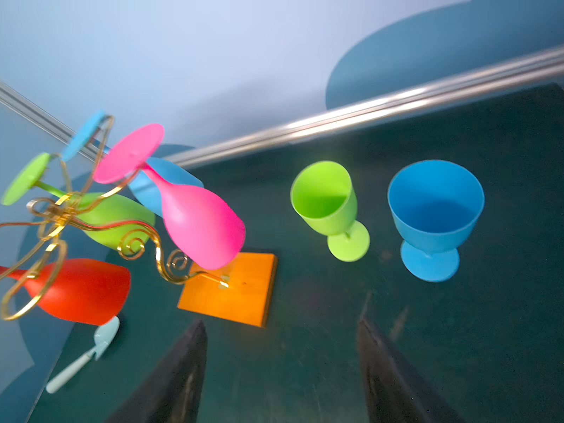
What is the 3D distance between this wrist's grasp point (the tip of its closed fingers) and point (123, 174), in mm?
189

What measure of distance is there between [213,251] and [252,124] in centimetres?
38.2

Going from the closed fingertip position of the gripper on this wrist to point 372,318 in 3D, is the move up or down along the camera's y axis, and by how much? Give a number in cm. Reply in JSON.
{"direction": "down", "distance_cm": 10.6}

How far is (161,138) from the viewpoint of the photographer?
217 millimetres

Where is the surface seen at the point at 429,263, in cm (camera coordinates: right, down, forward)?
(22.2, 7.2, 36.5)

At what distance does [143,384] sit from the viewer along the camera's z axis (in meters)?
0.066

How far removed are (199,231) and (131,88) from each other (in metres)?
0.476

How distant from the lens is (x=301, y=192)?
345mm

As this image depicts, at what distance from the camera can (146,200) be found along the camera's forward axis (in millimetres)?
349

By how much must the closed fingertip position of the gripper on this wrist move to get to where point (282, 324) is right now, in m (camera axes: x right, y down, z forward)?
(0.003, 0.138, 0.329)

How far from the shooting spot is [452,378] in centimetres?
30.6

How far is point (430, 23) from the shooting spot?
368mm

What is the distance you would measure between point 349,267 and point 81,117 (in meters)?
0.814

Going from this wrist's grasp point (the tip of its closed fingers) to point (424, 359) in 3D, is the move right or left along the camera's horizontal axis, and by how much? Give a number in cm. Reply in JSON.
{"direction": "right", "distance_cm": 18.9}

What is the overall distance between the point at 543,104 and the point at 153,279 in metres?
0.879

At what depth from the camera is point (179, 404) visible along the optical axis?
79 millimetres

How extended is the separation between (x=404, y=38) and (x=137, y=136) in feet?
1.442

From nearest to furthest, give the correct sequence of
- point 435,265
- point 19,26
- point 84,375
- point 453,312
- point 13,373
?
point 453,312 < point 435,265 < point 19,26 < point 84,375 < point 13,373

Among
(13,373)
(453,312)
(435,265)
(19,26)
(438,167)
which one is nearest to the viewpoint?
(438,167)

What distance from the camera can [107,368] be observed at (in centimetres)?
55.8

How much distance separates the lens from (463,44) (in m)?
0.387

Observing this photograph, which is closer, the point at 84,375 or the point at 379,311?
the point at 379,311

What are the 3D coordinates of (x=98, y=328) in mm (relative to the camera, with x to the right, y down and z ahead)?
(-470, 279, 619)

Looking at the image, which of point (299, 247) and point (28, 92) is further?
point (28, 92)

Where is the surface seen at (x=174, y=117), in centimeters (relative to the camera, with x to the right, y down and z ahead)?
(-28.2, -23.2, 60.3)

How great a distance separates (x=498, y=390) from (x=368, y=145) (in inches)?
15.80

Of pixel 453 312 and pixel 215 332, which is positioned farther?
pixel 215 332
